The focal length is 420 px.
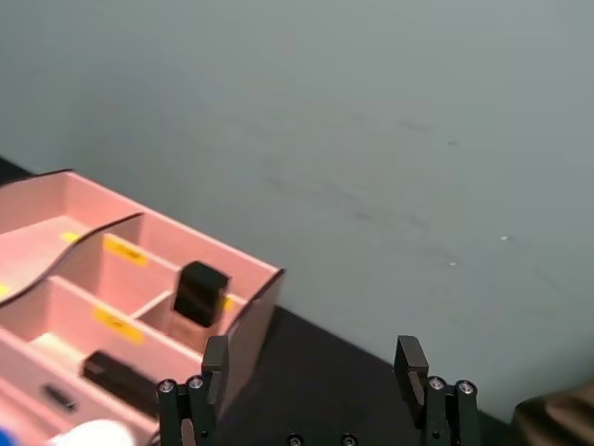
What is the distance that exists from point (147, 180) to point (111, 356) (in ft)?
1.168

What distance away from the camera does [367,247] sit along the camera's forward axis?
535 millimetres

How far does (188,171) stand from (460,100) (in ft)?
1.232

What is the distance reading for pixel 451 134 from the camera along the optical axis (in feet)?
1.501

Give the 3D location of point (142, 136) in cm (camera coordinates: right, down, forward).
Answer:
(-23.4, -13.0, 62.3)

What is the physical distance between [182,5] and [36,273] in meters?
0.377

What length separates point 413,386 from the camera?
14.3cm

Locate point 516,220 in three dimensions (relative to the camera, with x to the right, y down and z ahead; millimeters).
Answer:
(242, -3, 459)

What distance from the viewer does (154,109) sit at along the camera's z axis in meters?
0.599

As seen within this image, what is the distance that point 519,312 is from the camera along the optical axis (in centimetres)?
48.6

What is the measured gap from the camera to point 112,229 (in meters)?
0.399

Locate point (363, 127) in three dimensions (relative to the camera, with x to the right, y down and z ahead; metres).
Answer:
(0.078, -0.113, 0.492)

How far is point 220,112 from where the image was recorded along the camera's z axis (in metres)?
0.559

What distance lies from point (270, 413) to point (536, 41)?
453 mm

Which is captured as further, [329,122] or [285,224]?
[285,224]

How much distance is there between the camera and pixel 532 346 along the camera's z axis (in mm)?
492

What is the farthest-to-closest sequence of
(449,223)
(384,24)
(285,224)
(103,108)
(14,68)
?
(14,68), (103,108), (285,224), (449,223), (384,24)

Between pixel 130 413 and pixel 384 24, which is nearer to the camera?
pixel 130 413

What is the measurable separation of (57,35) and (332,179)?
48.7cm

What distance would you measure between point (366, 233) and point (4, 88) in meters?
0.668

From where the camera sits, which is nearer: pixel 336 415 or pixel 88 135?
pixel 336 415

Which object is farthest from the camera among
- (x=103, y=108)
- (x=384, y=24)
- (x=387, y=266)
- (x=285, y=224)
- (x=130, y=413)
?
(x=103, y=108)

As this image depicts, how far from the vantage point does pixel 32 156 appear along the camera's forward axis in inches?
28.75
